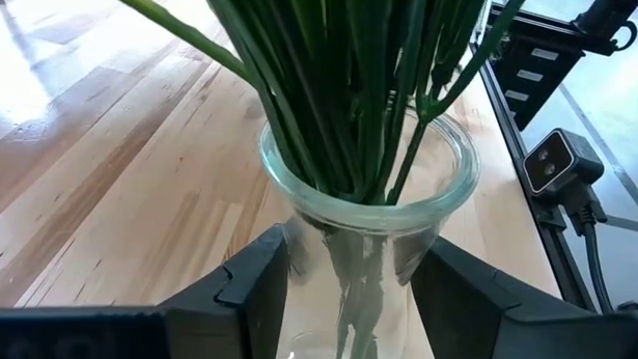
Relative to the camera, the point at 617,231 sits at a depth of 1622 mm.
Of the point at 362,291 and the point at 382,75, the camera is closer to the point at 382,75.
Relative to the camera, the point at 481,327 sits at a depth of 66 mm.
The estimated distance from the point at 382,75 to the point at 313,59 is 14 mm.
